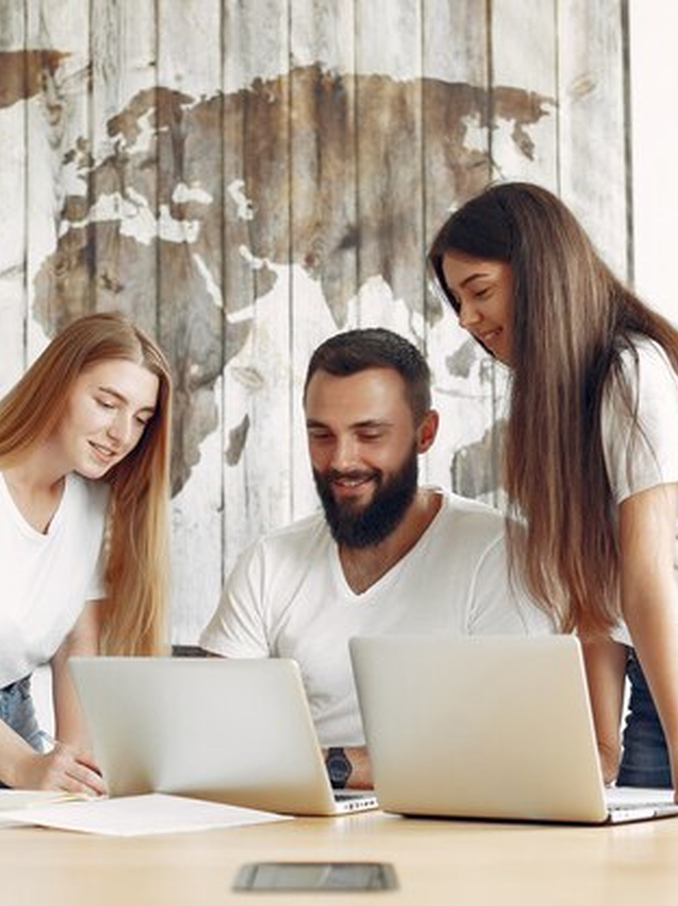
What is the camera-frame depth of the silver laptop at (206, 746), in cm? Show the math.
Edges: (107, 789), (375, 796)
True size parallel to the image plane ~ 29.1 cm
Apparent size = sqrt((375 - 107)**2 + (796 - 789)**2) = 268 px
Focal length ~ 1700 px
Depth = focal length * true size / apparent size = 1700 * 29.1 / 268 = 184.6 cm
